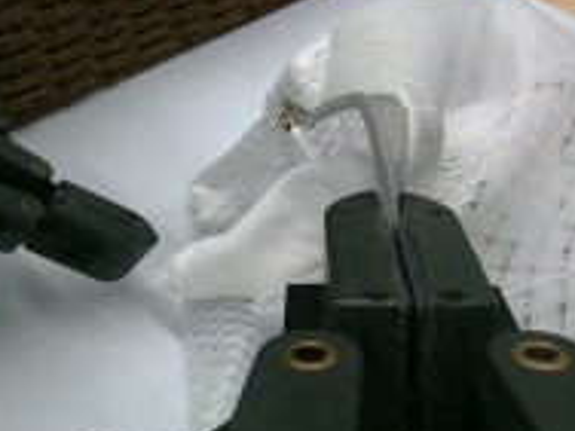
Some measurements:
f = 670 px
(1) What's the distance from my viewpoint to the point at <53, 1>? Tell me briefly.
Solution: Roughly 32.1 centimeters from the viewpoint.
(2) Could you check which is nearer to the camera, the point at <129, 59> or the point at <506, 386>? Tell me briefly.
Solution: The point at <506, 386>, I think.
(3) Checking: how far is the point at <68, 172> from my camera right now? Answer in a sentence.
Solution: It's 31.4 centimeters away.
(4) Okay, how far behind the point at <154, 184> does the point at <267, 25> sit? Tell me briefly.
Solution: Estimated 11.3 centimeters.
